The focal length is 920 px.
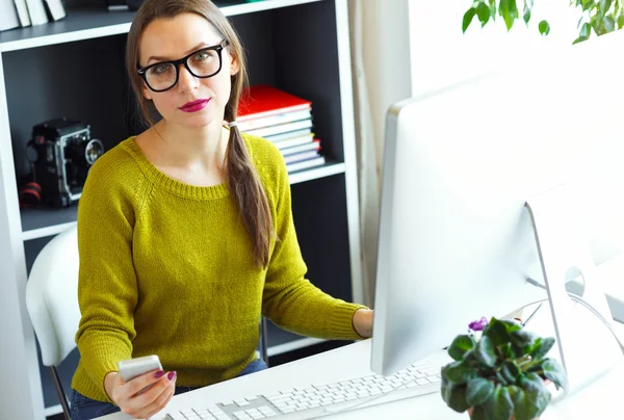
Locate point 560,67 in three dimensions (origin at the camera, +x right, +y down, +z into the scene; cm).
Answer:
(30, -17, 111)

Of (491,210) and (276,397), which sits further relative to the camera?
(276,397)

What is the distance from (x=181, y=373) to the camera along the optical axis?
1617mm

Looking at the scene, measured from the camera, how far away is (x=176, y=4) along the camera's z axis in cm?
152

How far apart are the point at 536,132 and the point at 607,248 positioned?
36cm

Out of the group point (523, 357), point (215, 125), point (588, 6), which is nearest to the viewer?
point (523, 357)

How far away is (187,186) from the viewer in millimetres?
1562

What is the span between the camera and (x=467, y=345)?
1015mm

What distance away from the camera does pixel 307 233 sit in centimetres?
267

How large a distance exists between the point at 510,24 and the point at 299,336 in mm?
992

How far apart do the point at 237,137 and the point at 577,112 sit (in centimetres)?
67

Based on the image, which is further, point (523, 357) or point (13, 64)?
point (13, 64)

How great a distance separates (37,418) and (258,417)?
3.57 feet

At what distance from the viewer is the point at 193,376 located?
1630 millimetres

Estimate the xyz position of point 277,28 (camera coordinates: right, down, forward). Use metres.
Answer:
(-0.10, -0.51, 2.60)

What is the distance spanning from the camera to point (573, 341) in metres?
1.23

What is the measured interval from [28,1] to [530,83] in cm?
140

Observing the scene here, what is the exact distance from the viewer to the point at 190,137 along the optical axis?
1.56 m

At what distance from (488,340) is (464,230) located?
0.47 feet

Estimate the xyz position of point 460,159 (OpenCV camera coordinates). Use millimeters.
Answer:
(167, -57, 1044)

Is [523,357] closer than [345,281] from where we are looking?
Yes

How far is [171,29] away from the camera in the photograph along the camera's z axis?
1498mm

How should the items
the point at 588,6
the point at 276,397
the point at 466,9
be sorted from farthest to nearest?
the point at 466,9
the point at 588,6
the point at 276,397
